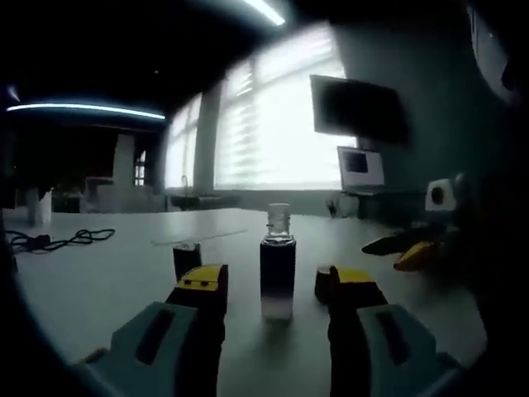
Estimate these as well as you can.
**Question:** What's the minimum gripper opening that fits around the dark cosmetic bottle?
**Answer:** Probably around 0.030 meters.

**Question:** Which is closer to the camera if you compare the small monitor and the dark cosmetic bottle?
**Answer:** That would be the dark cosmetic bottle.

